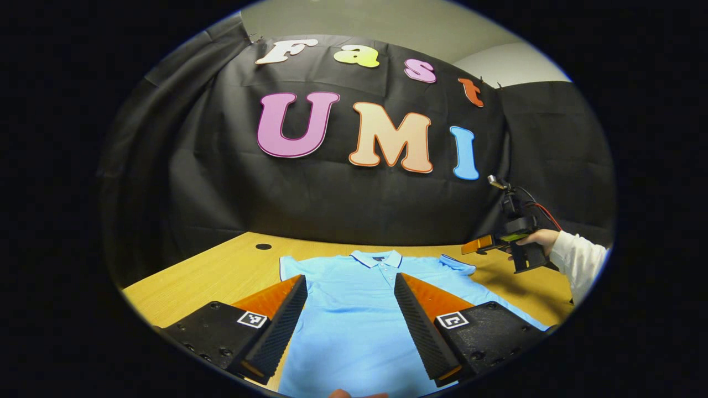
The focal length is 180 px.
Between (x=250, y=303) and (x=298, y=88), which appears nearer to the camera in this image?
(x=250, y=303)

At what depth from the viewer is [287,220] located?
62.0cm

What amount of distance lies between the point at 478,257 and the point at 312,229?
661 mm

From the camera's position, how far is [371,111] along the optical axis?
594mm

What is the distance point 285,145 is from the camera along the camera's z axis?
23.09 inches

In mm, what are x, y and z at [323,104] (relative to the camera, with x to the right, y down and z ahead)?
(-119, -436, 575)

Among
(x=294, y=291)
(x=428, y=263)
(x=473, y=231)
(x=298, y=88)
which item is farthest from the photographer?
(x=473, y=231)

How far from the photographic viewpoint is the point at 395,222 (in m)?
0.651

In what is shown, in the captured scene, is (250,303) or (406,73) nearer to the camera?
(250,303)

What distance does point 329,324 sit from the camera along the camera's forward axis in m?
0.204

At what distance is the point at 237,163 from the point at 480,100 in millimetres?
1266

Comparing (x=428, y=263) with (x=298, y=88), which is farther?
(x=298, y=88)

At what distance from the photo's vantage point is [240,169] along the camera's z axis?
58.5cm

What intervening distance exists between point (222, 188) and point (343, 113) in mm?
592

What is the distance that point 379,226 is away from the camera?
2.122ft

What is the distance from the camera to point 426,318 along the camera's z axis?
7.4cm

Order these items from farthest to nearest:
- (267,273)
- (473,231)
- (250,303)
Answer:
(473,231), (267,273), (250,303)

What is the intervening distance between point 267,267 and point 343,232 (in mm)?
322

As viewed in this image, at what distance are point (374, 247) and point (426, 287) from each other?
1.750ft

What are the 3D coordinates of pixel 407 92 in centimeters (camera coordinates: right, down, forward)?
(23.8, -56.1, 60.9)

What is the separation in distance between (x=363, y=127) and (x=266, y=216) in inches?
20.62

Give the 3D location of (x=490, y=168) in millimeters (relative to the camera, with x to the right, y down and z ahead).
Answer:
(658, -195, 653)

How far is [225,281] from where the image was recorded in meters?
0.258
